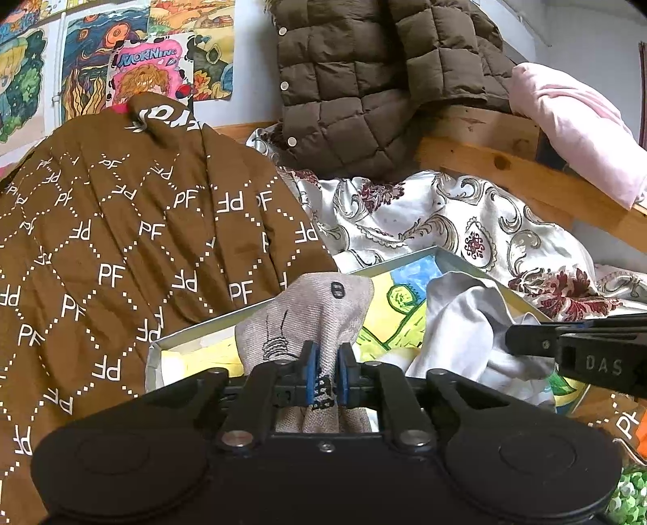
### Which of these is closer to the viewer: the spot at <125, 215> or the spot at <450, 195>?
spot at <125, 215>

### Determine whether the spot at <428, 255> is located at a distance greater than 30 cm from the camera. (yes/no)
yes

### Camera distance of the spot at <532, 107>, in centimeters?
30.8

